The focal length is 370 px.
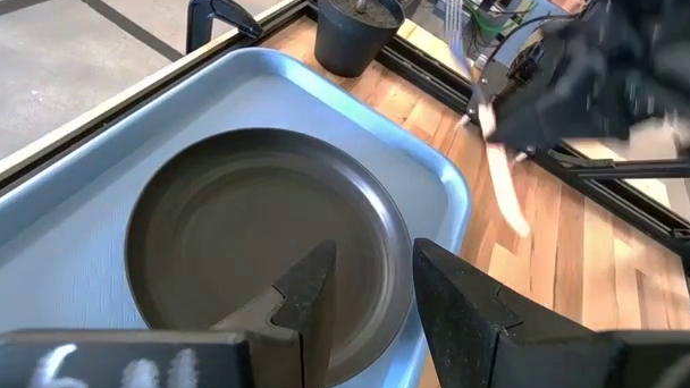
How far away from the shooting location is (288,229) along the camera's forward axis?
1.200 ft

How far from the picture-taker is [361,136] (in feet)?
1.596

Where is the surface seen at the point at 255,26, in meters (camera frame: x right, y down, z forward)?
(-0.119, -0.224, 0.489)

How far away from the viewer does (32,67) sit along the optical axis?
1.396 metres

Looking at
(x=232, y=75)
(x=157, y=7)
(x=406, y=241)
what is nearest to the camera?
(x=406, y=241)

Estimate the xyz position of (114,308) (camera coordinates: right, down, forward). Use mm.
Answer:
(-180, 89, 284)

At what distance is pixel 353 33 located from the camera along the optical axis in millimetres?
469

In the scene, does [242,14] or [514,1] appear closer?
[242,14]

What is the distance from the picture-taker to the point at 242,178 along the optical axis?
1.232 ft

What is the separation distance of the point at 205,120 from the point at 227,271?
182 millimetres

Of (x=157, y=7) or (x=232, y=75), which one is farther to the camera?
(x=157, y=7)

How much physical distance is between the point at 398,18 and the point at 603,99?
35.5 cm

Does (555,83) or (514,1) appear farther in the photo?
(514,1)

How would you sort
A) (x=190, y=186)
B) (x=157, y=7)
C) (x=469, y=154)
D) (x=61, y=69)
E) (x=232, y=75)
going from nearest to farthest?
(x=190, y=186)
(x=232, y=75)
(x=469, y=154)
(x=61, y=69)
(x=157, y=7)

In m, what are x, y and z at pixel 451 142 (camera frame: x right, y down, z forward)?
(0.159, -0.077, 0.551)

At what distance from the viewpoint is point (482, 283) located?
0.076 m

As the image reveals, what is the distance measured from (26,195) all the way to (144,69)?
1.520 metres

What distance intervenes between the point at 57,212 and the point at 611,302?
24.86 inches

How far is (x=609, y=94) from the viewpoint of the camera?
0.696 ft

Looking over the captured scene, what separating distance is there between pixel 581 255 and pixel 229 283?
1.550 ft

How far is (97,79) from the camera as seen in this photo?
1.458 m

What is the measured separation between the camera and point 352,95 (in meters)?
0.491

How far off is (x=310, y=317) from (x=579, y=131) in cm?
24.0
